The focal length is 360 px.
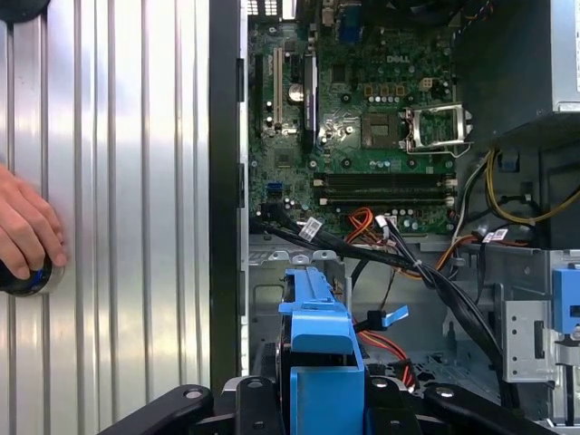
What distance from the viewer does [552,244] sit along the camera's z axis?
15.80 inches

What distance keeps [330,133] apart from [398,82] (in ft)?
0.325

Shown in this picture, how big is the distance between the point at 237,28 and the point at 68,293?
1.166ft

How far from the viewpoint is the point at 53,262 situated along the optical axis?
398 millimetres

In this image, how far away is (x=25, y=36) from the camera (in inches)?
16.67

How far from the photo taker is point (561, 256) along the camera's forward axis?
266 mm

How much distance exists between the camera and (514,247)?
0.300 m

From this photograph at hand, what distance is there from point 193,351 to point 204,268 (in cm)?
9.7

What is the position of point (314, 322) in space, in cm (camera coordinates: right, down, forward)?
(0.9, 3.2, 11.4)

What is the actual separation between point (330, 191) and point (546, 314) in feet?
0.724

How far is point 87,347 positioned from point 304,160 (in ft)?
1.097

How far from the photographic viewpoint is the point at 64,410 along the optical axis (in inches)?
16.38

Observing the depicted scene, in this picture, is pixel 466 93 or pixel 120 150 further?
pixel 120 150

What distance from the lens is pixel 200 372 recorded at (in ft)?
1.382

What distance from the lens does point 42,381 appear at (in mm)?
416

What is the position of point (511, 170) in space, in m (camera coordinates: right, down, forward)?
(0.265, -0.060, 0.422)

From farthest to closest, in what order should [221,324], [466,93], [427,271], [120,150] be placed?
[120,150]
[466,93]
[427,271]
[221,324]

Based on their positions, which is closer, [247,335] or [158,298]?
[247,335]

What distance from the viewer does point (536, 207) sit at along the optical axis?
0.417m

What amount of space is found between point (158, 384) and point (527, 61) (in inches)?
19.58

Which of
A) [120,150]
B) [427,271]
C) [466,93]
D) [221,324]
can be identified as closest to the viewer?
[221,324]

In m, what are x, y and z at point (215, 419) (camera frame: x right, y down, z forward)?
(-0.021, 0.056, 0.102)

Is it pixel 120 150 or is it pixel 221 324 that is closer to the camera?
pixel 221 324
